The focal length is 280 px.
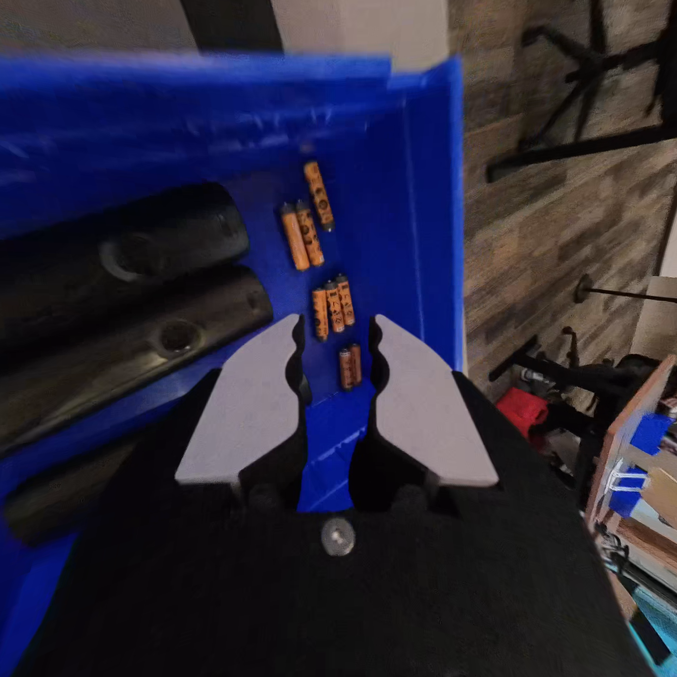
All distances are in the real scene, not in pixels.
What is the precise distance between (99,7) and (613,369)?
2559 millimetres

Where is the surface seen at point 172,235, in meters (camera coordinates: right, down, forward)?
(-0.083, -0.052, 0.142)

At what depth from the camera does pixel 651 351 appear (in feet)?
12.19

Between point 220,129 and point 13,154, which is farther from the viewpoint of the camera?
point 220,129

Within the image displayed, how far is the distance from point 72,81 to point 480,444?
0.406ft

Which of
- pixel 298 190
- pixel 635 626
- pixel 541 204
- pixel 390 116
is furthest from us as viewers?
pixel 635 626

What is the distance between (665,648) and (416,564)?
11.164 ft

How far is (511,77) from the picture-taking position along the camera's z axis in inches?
49.30

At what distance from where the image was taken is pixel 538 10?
3.969 feet

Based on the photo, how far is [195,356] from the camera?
0.555 feet

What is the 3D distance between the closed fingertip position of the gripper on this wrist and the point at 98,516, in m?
0.11

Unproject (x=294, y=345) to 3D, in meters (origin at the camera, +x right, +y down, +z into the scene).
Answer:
(-0.016, 0.003, 0.104)

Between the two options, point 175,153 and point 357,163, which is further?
point 357,163

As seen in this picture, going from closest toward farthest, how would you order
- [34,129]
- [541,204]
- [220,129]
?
[34,129], [220,129], [541,204]

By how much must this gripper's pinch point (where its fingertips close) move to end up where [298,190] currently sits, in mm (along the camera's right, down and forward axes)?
(-27, -89, 45)

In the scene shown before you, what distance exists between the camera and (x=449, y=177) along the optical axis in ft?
0.42

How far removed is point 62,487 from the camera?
0.509 ft

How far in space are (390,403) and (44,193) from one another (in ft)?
0.49

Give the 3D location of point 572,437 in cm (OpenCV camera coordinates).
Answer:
(204.9, 86.6, 248.8)

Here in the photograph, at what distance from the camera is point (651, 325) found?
11.787 ft

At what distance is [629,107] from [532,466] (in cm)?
300.0

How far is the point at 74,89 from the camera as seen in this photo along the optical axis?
0.06 meters

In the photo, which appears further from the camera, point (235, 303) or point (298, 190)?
point (298, 190)

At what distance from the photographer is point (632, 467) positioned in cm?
184.0

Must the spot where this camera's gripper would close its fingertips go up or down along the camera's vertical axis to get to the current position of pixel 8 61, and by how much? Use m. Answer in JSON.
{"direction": "up", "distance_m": 0.045}

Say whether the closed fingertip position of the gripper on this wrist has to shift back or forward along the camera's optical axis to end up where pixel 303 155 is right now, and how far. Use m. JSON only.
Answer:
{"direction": "forward", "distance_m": 0.022}

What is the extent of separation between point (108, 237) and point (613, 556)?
11.891ft
